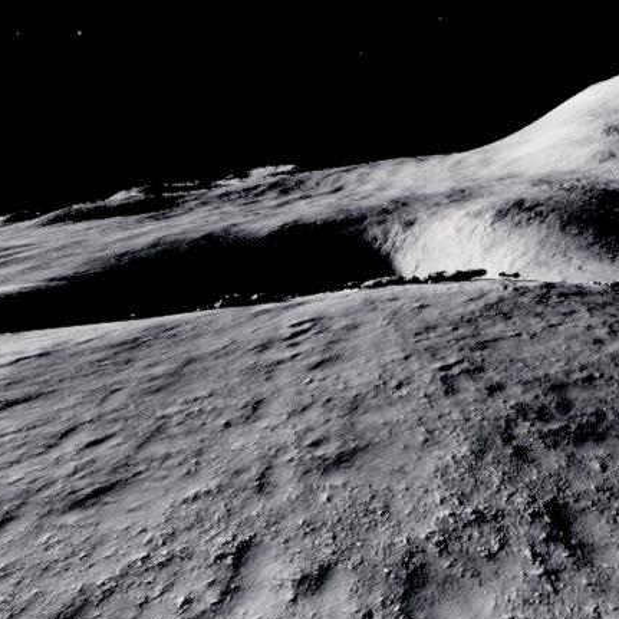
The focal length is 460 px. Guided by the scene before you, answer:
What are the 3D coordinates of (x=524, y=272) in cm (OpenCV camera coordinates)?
(2988, -537, 6430)

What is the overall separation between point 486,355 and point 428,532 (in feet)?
20.1

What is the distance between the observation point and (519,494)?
22.0ft

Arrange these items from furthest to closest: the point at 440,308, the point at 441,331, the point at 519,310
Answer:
the point at 440,308
the point at 519,310
the point at 441,331

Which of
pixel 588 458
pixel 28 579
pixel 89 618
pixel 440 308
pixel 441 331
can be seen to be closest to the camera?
pixel 89 618

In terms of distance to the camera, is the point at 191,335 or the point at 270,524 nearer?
the point at 270,524

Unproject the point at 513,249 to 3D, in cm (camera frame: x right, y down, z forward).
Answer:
(3111, -941, 7037)

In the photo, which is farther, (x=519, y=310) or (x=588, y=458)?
(x=519, y=310)

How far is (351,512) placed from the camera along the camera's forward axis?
6.72m

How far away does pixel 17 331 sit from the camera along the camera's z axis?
203ft

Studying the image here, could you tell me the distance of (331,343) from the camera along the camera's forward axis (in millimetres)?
13244

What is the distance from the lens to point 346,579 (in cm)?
566

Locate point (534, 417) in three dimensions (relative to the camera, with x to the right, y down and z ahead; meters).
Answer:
(4.08, 1.92, 8.63)

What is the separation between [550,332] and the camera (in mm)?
12568

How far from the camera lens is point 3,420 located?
1113 centimetres

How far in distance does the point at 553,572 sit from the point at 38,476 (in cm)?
828

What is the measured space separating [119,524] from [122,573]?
39.5 inches

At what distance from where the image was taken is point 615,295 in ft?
55.2

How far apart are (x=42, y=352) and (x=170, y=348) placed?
17.1 ft

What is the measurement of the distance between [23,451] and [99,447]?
1.69 m

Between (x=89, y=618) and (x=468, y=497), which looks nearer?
(x=89, y=618)

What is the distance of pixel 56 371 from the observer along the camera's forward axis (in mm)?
14097

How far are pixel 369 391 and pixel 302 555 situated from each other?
448cm
